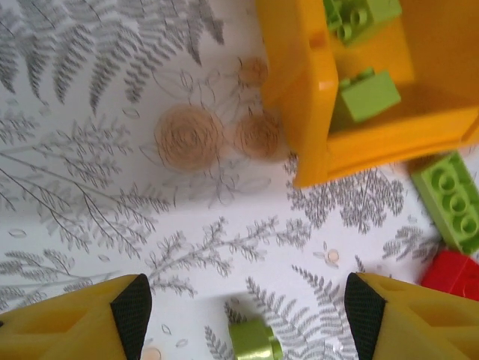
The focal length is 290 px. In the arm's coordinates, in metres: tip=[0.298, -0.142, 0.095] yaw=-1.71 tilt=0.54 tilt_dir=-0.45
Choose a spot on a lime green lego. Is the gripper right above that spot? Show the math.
Lime green lego: at (253, 339)
Going straight down, the gripper lands at: (221, 245)
Gap right in the picture ~ 0.015 m
Gap up in the picture ~ -0.047 m
Picture right, in the arm's axes = (cos(yaw), sin(yaw)) = (cos(-1.71), sin(-1.71)) = (-0.139, -0.990)
Picture up, in the arm's axes = (-sin(yaw), cos(yaw)) = (0.990, -0.139)
Move = gap right * picture right + gap up * picture up = 0.015 * (-0.139, -0.990) + (-0.047) * (0.990, -0.139) = (-0.049, -0.008) m
Goal = tip + move = (0.298, -0.142) + (-0.049, -0.008) = (0.249, -0.150) m
Length of the move = sqrt((-0.049)**2 + (-0.008)**2) = 0.050 m
Lined up (within 0.02 m)? 0.050 >= 0.02, so no
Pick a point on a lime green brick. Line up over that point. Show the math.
Lime green brick: at (364, 95)
Going straight down, the gripper lands at: (221, 245)
Gap right in the picture ~ 0.074 m
Gap up in the picture ~ 0.082 m
Picture right, in the arm's axes = (cos(yaw), sin(yaw)) = (cos(-1.71), sin(-1.71)) = (-0.139, -0.990)
Picture up, in the arm's axes = (-sin(yaw), cos(yaw)) = (0.990, -0.139)
Move = gap right * picture right + gap up * picture up = 0.074 * (-0.139, -0.990) + 0.082 * (0.990, -0.139) = (0.071, -0.085) m
Goal = tip + move = (0.298, -0.142) + (0.071, -0.085) = (0.369, -0.227) m
Length of the move = sqrt(0.071**2 + (-0.085)**2) = 0.111 m
Lined up before moving (within 0.02 m)? 0.111 >= 0.02, so no
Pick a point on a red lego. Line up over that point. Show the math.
Red lego: at (453, 273)
Going straight down, the gripper lands at: (221, 245)
Gap right in the picture ~ 0.142 m
Gap up in the picture ~ -0.019 m
Picture right, in the arm's axes = (cos(yaw), sin(yaw)) = (cos(-1.71), sin(-1.71)) = (-0.139, -0.990)
Picture up, in the arm's axes = (-sin(yaw), cos(yaw)) = (0.990, -0.139)
Move = gap right * picture right + gap up * picture up = 0.142 * (-0.139, -0.990) + (-0.019) * (0.990, -0.139) = (-0.039, -0.138) m
Goal = tip + move = (0.298, -0.142) + (-0.039, -0.138) = (0.259, -0.280) m
Length of the move = sqrt((-0.039)**2 + (-0.138)**2) = 0.143 m
Lined up before moving (within 0.02 m)? 0.143 >= 0.02, so no
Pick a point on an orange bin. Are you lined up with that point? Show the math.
Orange bin: at (428, 48)
Going straight down, the gripper lands at: (221, 245)
Gap right in the picture ~ 0.130 m
Gap up in the picture ~ 0.121 m
Picture right, in the arm's axes = (cos(yaw), sin(yaw)) = (cos(-1.71), sin(-1.71)) = (-0.139, -0.990)
Picture up, in the arm's axes = (-sin(yaw), cos(yaw)) = (0.990, -0.139)
Move = gap right * picture right + gap up * picture up = 0.130 * (-0.139, -0.990) + 0.121 * (0.990, -0.139) = (0.102, -0.146) m
Goal = tip + move = (0.298, -0.142) + (0.102, -0.146) = (0.400, -0.288) m
Length of the move = sqrt(0.102**2 + (-0.146)**2) = 0.178 m
Lined up (within 0.02 m)? 0.178 >= 0.02, so no
